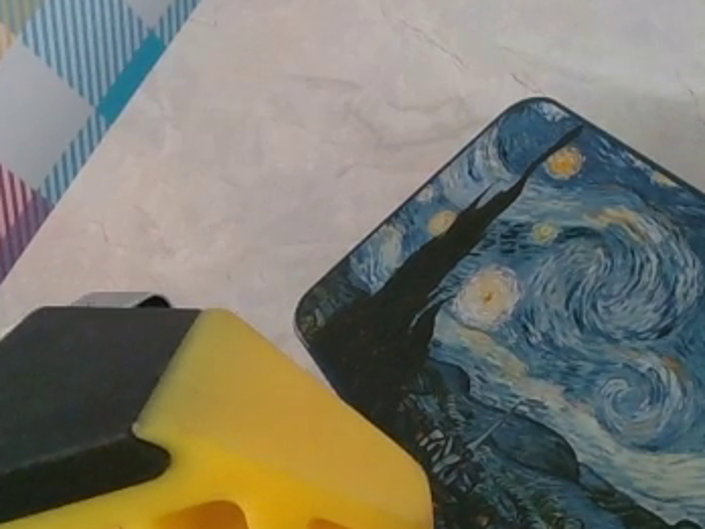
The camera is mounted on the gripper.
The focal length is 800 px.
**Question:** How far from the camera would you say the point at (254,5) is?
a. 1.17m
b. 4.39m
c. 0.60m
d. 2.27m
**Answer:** c

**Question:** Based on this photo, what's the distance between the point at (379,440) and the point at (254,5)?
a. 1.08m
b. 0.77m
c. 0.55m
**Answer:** c

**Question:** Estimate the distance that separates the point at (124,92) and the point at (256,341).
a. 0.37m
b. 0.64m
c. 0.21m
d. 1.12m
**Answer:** b

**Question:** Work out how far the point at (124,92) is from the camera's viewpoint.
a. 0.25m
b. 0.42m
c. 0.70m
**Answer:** c

